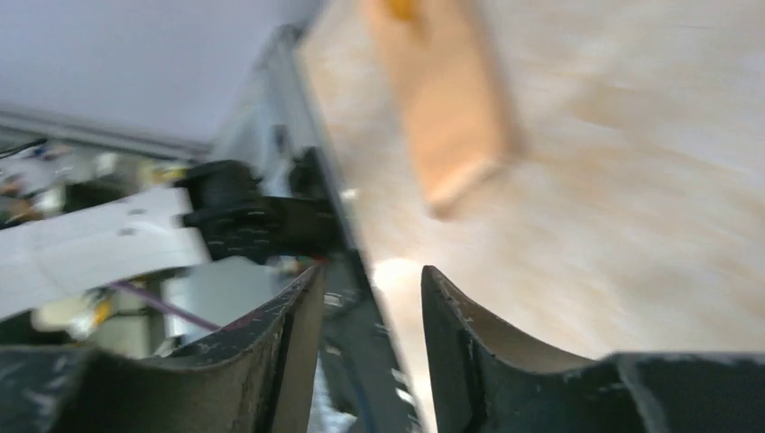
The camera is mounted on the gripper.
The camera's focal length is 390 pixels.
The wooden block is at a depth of 0.320 m.
